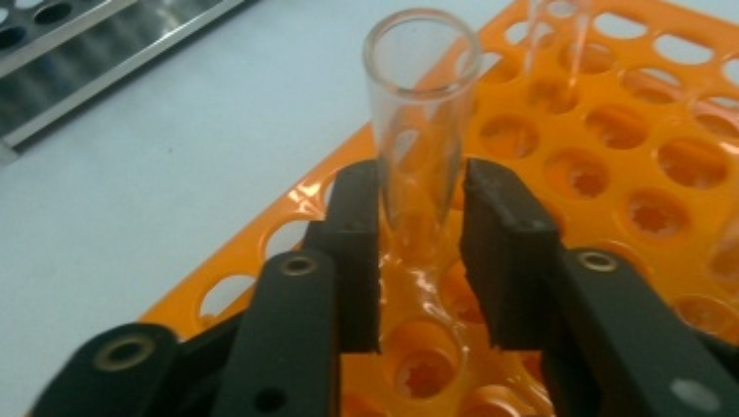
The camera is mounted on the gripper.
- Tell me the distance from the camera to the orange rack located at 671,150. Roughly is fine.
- Approx. 12 cm
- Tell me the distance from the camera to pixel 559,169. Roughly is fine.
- Approx. 12 cm
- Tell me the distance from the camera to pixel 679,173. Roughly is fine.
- Approx. 12 cm
